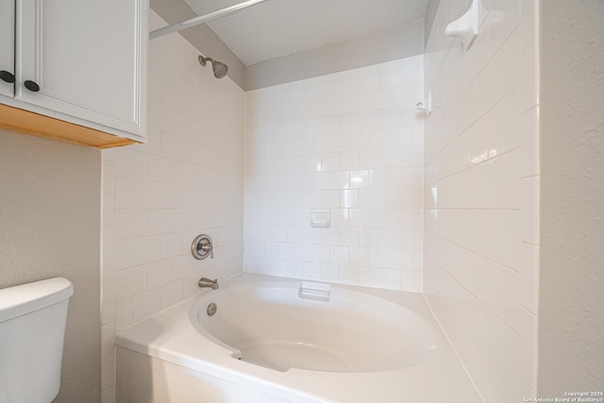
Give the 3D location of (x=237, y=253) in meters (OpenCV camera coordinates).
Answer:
(-0.54, 0.44, 1.79)

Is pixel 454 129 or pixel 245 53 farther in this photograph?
pixel 245 53

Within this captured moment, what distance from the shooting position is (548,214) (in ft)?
1.27

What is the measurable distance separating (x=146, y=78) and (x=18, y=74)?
1.16ft

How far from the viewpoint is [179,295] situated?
1.24m

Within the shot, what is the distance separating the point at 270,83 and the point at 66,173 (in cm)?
147

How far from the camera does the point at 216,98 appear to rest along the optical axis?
1536mm

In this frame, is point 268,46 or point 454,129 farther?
point 268,46

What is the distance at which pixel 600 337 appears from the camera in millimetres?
296

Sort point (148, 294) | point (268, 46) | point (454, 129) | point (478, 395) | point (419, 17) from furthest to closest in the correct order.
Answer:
point (268, 46)
point (419, 17)
point (148, 294)
point (454, 129)
point (478, 395)

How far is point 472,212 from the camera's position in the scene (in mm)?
700

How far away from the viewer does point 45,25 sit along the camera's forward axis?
530 mm

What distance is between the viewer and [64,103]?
22.3 inches

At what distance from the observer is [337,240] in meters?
1.61

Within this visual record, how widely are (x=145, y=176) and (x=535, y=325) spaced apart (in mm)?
1429

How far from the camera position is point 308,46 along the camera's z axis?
1.65m

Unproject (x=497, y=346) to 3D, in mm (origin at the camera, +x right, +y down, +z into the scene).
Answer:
(503, 373, 545)

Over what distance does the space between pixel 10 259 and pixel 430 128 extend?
1863 mm

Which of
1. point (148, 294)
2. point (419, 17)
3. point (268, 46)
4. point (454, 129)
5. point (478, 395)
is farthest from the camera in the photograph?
point (268, 46)

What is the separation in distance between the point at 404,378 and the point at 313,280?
98cm

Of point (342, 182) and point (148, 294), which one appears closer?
point (148, 294)

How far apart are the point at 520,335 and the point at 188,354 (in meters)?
1.01

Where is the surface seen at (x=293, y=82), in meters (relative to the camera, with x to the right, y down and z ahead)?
(-0.07, -0.97, 1.73)
